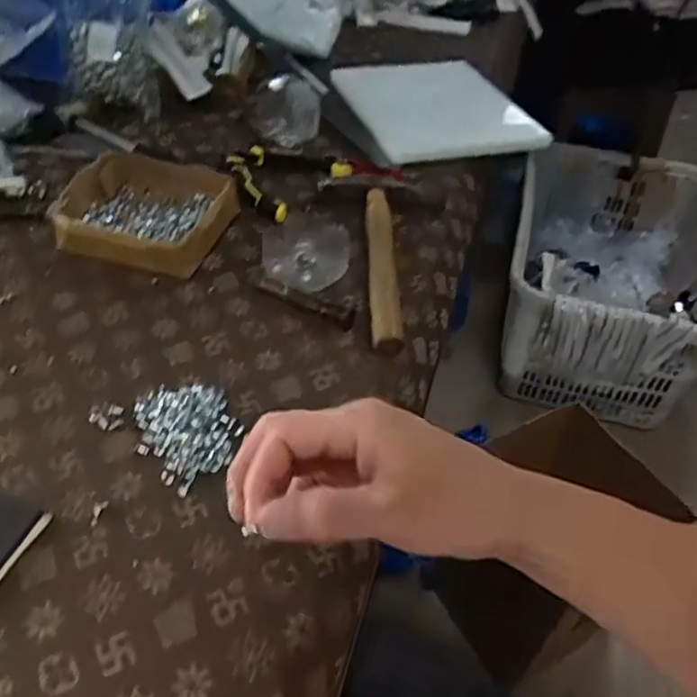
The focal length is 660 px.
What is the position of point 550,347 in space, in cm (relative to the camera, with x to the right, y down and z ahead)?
(38.8, -0.3, 127.7)

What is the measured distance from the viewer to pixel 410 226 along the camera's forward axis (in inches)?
25.27

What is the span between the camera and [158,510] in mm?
425

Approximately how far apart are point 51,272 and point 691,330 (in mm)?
1078

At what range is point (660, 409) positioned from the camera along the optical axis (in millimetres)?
1408

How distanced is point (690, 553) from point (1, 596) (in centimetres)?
38.2

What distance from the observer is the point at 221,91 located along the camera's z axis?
78.9 centimetres

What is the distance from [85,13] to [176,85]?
11.4cm

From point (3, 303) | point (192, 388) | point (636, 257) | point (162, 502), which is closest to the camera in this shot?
point (162, 502)

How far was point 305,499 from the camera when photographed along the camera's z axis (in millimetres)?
298

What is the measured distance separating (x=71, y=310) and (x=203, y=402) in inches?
5.89

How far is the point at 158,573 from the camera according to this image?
39.6 cm

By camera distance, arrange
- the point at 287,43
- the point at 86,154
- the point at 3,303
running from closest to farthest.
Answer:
1. the point at 3,303
2. the point at 86,154
3. the point at 287,43

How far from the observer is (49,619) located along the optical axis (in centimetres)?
37.4

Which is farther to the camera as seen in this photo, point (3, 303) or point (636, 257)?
point (636, 257)

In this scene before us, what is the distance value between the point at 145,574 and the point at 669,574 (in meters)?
0.29

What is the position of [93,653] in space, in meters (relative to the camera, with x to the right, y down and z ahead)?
(-0.139, 0.166, 0.363)

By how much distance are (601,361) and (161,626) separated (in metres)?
1.13

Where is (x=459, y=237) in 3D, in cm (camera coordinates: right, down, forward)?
(11.6, -11.6, 69.6)

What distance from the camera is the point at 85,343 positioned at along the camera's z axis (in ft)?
1.68

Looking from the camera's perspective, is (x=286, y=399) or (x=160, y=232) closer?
(x=286, y=399)

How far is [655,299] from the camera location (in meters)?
1.55

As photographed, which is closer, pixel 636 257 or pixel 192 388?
pixel 192 388
